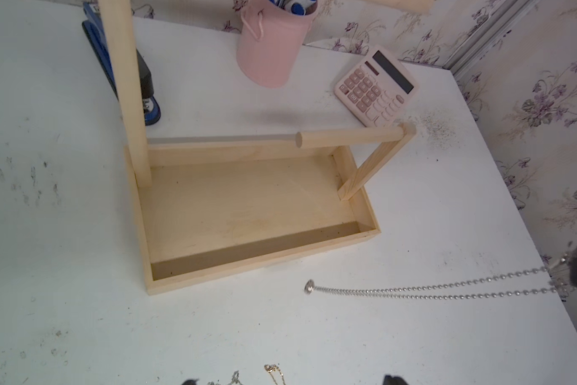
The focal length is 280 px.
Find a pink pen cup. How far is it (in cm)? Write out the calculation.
Pixel: (273, 30)
Opposite edges: (250, 78), (279, 7)
Apparent span = √((279 − 250)² + (78 − 7)²) = 77 px
Actual span ≈ 10.8 cm
Depth = focal length × actual span ÷ apparent span = 280 × 10.8 ÷ 77 = 39.3 cm
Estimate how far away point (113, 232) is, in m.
0.306
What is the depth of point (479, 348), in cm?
44.9
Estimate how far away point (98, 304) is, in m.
0.281
